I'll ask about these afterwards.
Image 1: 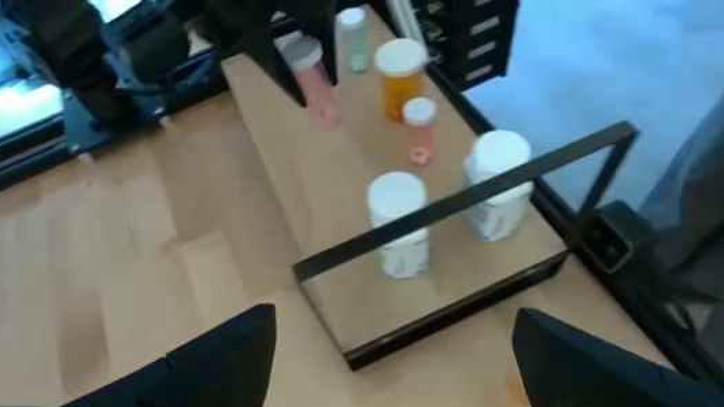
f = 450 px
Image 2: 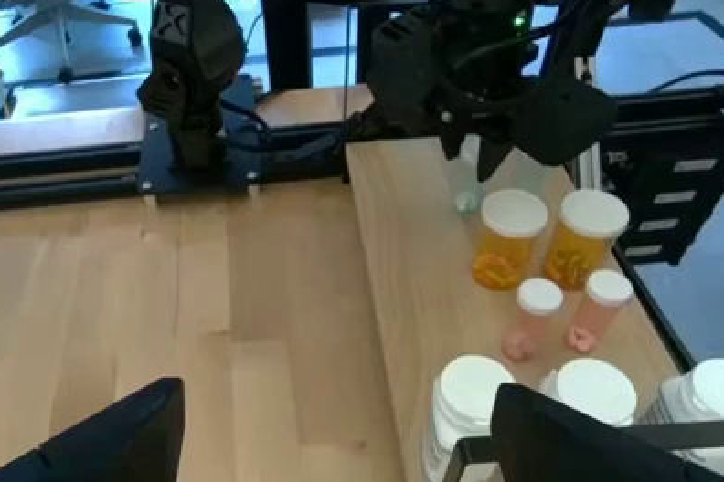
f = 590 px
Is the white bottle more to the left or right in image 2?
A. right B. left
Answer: A.
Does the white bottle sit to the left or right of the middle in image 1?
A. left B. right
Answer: B.
